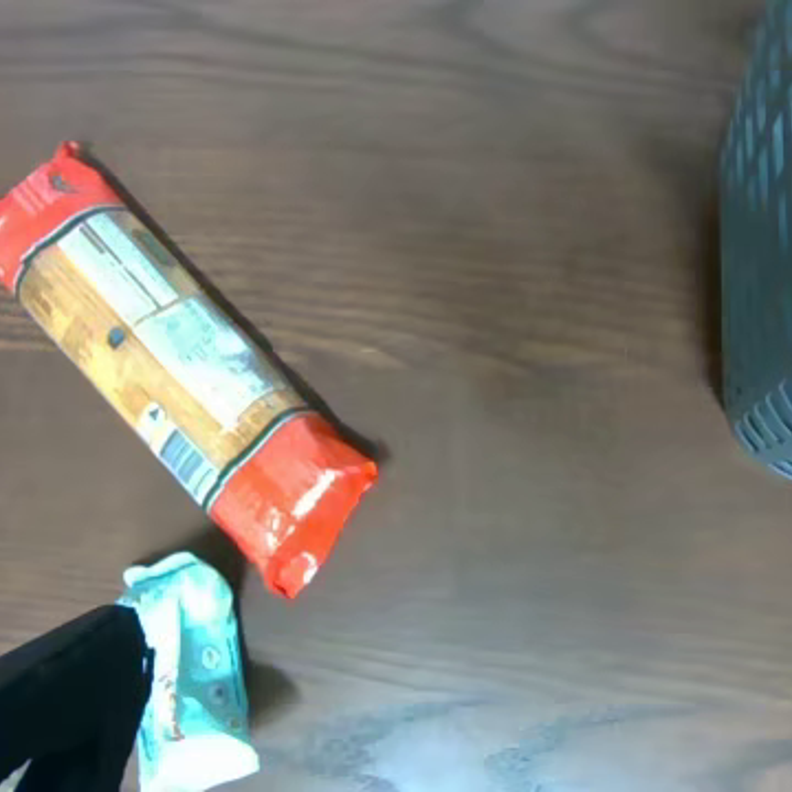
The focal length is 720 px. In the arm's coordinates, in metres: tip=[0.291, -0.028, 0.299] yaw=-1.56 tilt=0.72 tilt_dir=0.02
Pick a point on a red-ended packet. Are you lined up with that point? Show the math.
Red-ended packet: at (260, 460)
Where the gripper would land, going straight down: (489, 604)
Gap right in the image ~ -0.120 m
Gap up in the image ~ 0.072 m
Image right, in the arm's axes = (cos(yaw), sin(yaw)) = (cos(-1.56), sin(-1.56)) = (0.011, -1.000)
Image up, in the arm's axes = (-sin(yaw), cos(yaw)) = (1.000, 0.011)
Move = gap right * image right + gap up * image up = -0.120 * (0.011, -1.000) + 0.072 * (1.000, 0.011) = (0.071, 0.121) m
Goal = tip + move = (0.291, -0.028) + (0.071, 0.121) = (0.362, 0.093) m
Distance to move = sqrt(0.071**2 + 0.121**2) = 0.140 m
Lined up (within 0.02 m)? 0.140 >= 0.02, so no
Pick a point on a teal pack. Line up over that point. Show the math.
Teal pack: at (199, 755)
Where the gripper would land, going straight down: (489, 604)
Gap right in the image ~ -0.133 m
Gap up in the image ~ -0.068 m
Image right, in the arm's axes = (cos(yaw), sin(yaw)) = (cos(-1.56), sin(-1.56)) = (0.011, -1.000)
Image up, in the arm's axes = (-sin(yaw), cos(yaw)) = (1.000, 0.011)
Move = gap right * image right + gap up * image up = -0.133 * (0.011, -1.000) + (-0.068) * (1.000, 0.011) = (-0.069, 0.132) m
Goal = tip + move = (0.291, -0.028) + (-0.069, 0.132) = (0.222, 0.104) m
Distance to move = sqrt((-0.069)**2 + 0.132**2) = 0.149 m
Lined up already (within 0.02 m)? 0.149 >= 0.02, so no
